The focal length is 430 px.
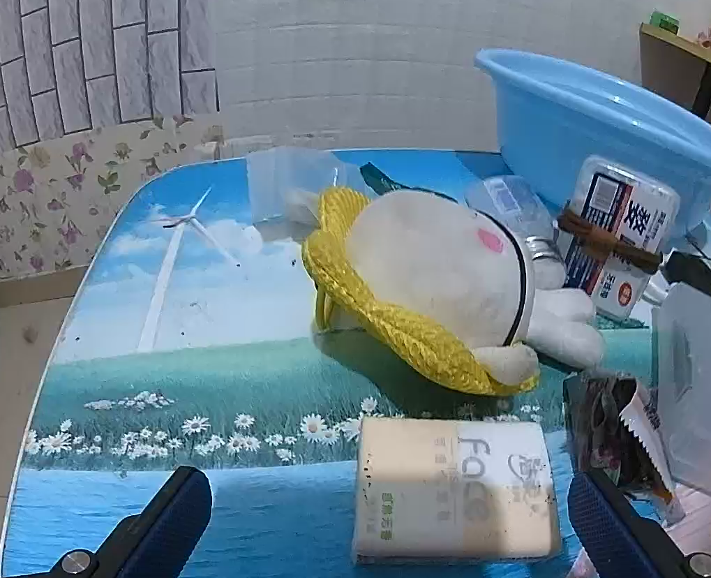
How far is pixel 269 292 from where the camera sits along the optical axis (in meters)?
0.215

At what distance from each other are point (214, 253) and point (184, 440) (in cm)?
12.3

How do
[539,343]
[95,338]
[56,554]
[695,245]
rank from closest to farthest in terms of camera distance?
[56,554], [539,343], [95,338], [695,245]

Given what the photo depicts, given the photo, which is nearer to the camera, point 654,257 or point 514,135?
point 654,257

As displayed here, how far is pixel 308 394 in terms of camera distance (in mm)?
168

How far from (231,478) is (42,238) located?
109.8 cm

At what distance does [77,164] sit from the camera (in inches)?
31.20

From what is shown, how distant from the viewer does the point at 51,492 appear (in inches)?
4.97

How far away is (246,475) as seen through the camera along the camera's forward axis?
139mm

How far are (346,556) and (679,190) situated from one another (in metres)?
0.291

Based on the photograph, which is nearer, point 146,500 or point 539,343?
point 146,500

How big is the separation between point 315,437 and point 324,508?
0.029m

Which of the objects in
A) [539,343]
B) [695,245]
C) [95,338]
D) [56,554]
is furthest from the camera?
[695,245]

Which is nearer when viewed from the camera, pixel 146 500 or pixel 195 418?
pixel 146 500

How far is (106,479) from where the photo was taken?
0.439 ft

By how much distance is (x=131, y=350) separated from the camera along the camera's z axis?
0.606ft

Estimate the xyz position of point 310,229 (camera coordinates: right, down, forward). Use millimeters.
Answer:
(-27, -37, 260)

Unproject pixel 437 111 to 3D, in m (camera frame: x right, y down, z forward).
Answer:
(0.162, -0.374, 0.829)

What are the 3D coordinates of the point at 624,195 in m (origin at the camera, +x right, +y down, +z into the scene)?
(0.125, -0.048, 0.170)

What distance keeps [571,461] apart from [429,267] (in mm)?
94

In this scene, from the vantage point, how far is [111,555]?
0.061 metres

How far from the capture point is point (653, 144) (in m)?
0.199

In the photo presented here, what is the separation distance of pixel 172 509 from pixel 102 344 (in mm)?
140
